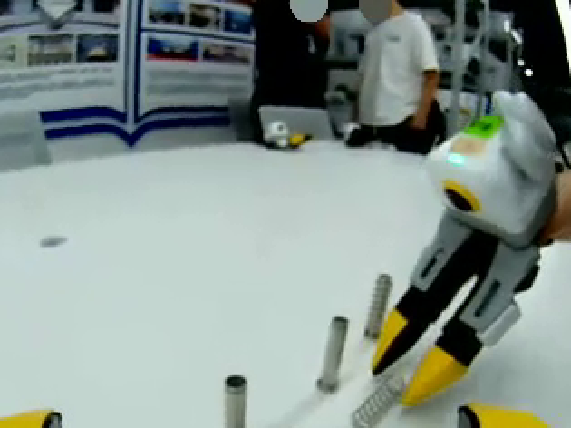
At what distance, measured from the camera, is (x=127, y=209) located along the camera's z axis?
58.9 cm

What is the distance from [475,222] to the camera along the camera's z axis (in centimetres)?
23.0

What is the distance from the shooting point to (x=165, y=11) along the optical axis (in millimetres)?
2088

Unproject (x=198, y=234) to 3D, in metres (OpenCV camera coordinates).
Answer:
(-0.118, 0.028, 0.512)

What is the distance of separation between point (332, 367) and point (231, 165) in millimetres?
791

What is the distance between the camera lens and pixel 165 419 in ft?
0.690

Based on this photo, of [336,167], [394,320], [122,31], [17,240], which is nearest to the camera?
[394,320]

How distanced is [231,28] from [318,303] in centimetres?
254.9

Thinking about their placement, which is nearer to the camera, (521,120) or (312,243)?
(521,120)

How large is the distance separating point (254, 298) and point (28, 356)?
8.58 inches

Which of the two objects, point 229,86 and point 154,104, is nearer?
point 154,104

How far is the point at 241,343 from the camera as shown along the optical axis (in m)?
0.299

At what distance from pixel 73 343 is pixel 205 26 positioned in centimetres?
249.1

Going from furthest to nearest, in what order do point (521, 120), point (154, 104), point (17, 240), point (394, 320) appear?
point (154, 104) > point (17, 240) > point (394, 320) > point (521, 120)

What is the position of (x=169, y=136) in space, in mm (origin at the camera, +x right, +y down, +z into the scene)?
(-751, -511, 2401)

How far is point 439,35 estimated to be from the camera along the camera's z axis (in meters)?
2.163

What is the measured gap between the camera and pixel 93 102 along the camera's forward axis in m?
1.957

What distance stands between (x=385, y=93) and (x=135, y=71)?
4.740 ft

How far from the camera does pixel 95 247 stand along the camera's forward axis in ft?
1.450

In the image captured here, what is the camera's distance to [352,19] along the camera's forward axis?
291.0 cm

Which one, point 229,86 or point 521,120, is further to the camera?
point 229,86

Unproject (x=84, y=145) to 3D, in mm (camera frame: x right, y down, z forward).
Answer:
(-1163, -412, 2000)

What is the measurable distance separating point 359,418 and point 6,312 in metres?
0.320
